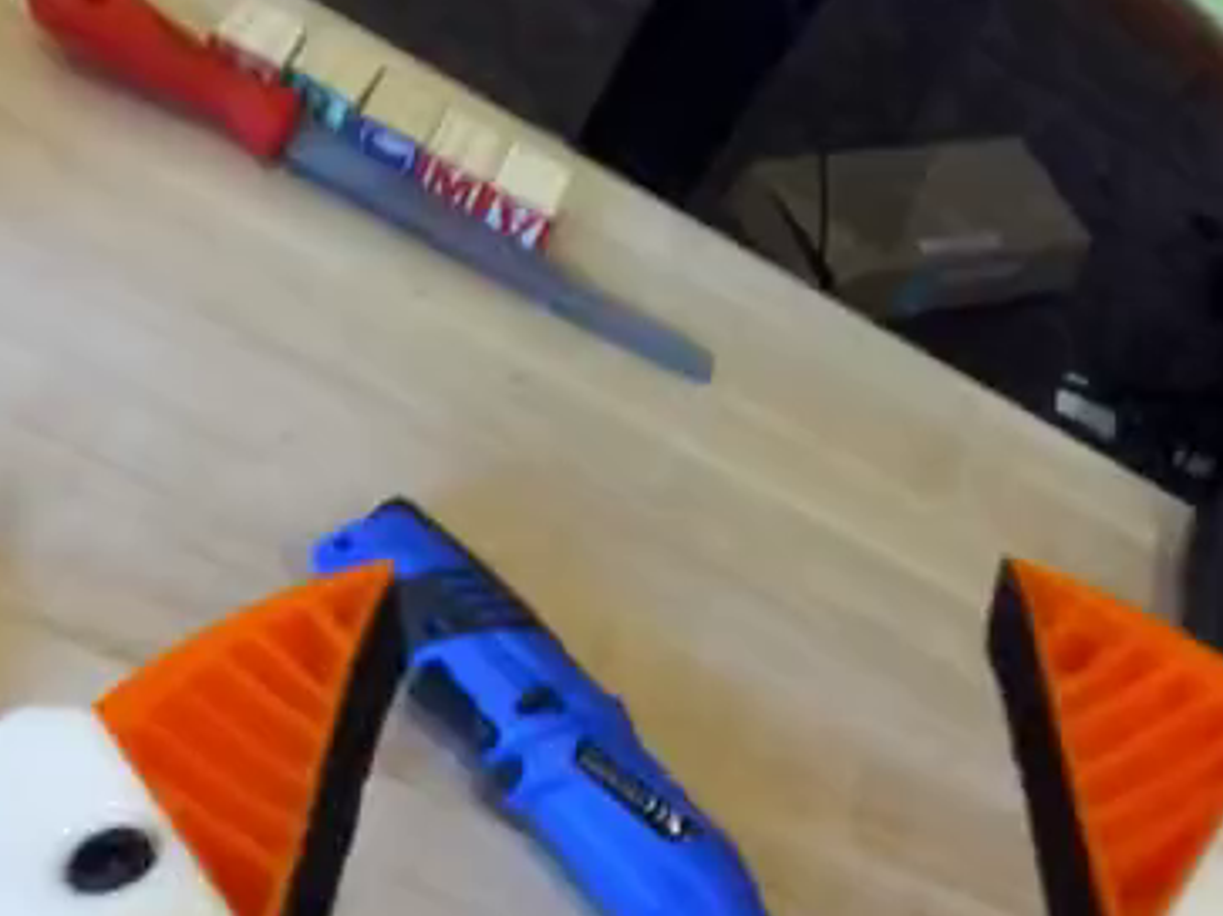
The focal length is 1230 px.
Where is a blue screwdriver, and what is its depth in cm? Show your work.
Position in the image: (577, 782)
Edge pixels: (512, 817), (627, 724)
Span in the image = sqrt((627 - 512)^2 + (817 - 724)^2) = 148 px
True span: about 4.9 cm
Distance = focal length * true span / span in the image = 1230 * 4.9 / 148 = 40.7 cm
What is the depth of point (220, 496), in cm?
43.6
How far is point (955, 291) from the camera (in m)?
2.078
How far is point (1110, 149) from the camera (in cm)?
258.7
